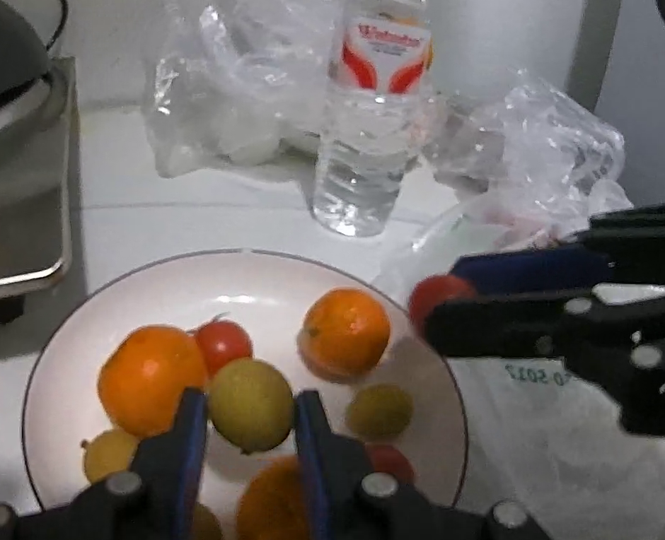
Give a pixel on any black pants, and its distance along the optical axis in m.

I don't see any black pants in this image.

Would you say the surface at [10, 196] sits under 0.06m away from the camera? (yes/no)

no

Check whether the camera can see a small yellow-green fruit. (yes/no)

yes

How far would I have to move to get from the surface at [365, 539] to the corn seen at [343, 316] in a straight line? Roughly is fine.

No corn in view, so I can't say.

